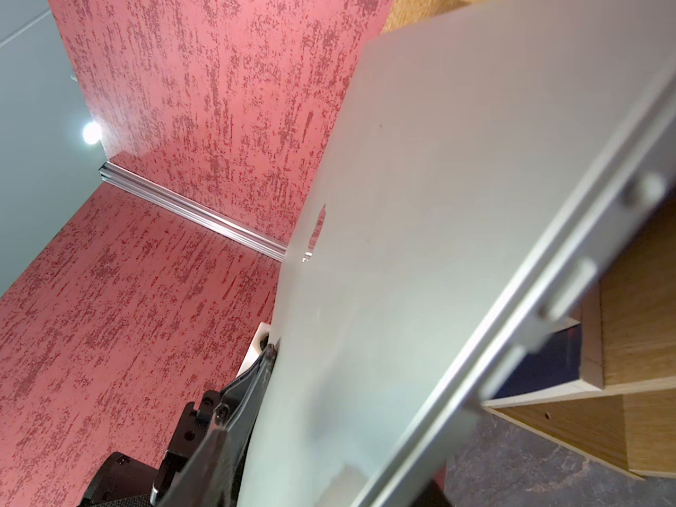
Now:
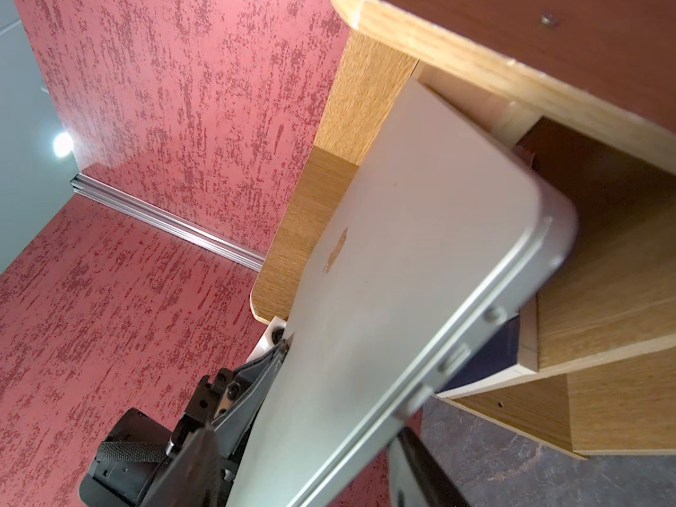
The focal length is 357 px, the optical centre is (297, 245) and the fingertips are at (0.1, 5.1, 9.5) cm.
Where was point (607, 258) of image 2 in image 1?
out of view
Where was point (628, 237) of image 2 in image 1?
out of view
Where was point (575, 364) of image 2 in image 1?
[653, 384]
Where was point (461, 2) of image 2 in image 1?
out of view
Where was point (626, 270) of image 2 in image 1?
out of view
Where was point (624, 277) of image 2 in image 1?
out of view
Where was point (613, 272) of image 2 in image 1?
out of view
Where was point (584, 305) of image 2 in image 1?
[665, 317]
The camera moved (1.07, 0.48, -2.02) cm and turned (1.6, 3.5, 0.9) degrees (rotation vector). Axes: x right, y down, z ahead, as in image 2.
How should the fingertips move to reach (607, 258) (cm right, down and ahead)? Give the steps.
Match in image 1: out of view, so can't triangulate
Depth by eye ≈ 24.6 cm
Right of the camera ≈ 21.5 cm
Down from the camera ≈ 0.8 cm
Offset = (right, down, depth) - fingertips = (21.5, 0.8, 24.6) - (0.1, 5.1, 9.5) = (21.4, -4.3, 15.1) cm
Is that point where the fingertips would close? no
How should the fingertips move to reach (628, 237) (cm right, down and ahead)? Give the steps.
Match in image 1: out of view, so can't triangulate
Depth by eye ≈ 23.7 cm
Right of the camera = (x - centre x) · depth / focal length = (628 - 297) · 23.7 / 357 = 22.0 cm
Down from the camera = (y - centre y) · depth / focal length = (237 - 245) · 23.7 / 357 = -0.5 cm
Offset = (right, down, depth) - fingertips = (22.0, -0.5, 23.7) - (0.1, 5.1, 9.5) = (21.9, -5.6, 14.2) cm
Is that point where the fingertips would close? no
